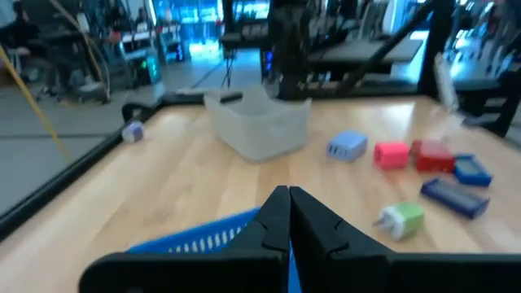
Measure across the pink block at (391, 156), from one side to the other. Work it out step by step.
Physical size ≈ 3.8 cm
Edges: (391, 143), (392, 168)
Size in pixels = √((392 - 391)² + (168 - 143)²) = 25 px
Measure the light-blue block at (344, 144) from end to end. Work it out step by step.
Physical size ≈ 6.3 cm
Edges: (329, 142), (365, 148)
Size in pixels = √((365 - 329)² + (148 - 142)²) = 36 px
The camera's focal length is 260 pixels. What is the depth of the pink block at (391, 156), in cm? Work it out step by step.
Depth = focal length × physical size / size in pixels = 260 × 3.8 / 25 = 39.5 cm
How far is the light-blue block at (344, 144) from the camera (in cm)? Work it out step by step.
Depth = focal length × physical size / size in pixels = 260 × 6.3 / 36 = 45.5 cm
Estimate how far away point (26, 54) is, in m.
3.40
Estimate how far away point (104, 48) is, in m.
3.85
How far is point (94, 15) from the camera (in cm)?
365.3
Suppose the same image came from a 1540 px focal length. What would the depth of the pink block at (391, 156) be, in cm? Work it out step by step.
Depth = focal length × physical size / size in pixels = 1540 × 3.8 / 25 = 234.1 cm
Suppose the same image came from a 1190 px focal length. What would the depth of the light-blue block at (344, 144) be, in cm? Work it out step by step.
Depth = focal length × physical size / size in pixels = 1190 × 6.3 / 36 = 208.2 cm
